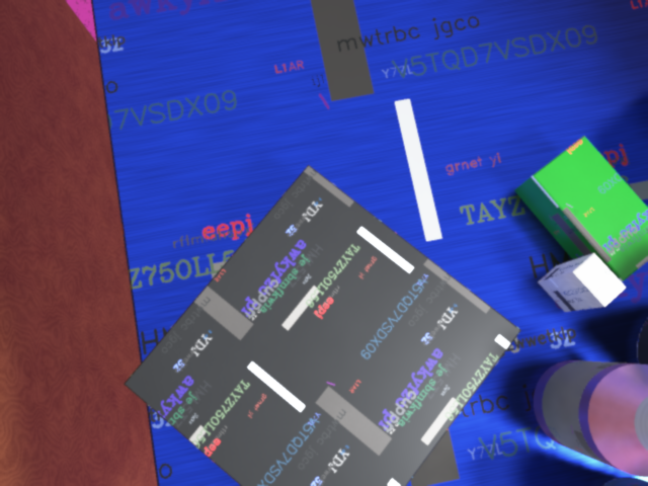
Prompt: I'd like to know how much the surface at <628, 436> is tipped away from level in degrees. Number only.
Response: 57

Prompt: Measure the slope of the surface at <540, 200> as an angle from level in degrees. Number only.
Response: 90

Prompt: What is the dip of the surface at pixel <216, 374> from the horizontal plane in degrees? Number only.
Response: 0

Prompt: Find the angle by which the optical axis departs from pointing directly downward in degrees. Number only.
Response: 10

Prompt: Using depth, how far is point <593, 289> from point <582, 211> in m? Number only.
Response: 0.052

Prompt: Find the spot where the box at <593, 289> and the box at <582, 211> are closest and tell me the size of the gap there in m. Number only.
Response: 0.010

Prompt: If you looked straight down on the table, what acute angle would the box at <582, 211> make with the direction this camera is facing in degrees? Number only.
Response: 38

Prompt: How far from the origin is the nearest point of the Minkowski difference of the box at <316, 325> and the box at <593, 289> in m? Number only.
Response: 0.040

